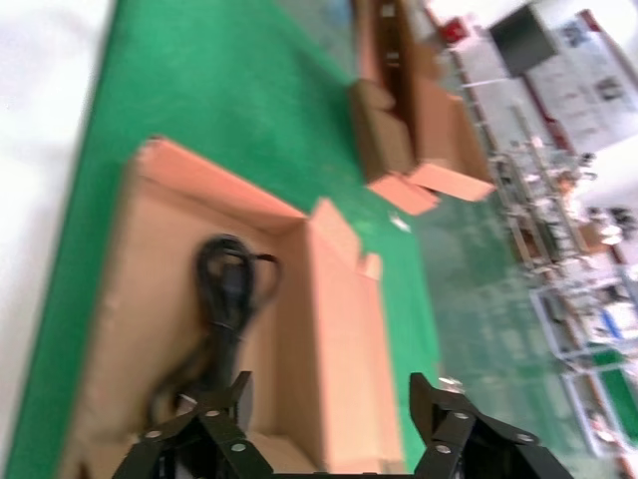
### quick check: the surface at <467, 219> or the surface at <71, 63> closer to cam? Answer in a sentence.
The surface at <71, 63> is closer.

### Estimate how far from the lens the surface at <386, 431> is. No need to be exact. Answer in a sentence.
Its depth is about 0.47 meters.

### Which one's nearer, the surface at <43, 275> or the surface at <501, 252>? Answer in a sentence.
The surface at <43, 275> is the nearer one.

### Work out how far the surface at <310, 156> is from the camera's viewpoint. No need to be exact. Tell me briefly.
About 0.59 meters from the camera.

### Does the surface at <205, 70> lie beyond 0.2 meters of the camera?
yes

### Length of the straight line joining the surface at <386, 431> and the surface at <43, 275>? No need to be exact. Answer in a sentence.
They're about 0.40 meters apart.

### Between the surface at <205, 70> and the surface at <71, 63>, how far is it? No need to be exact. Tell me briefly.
Estimated: 0.17 meters.

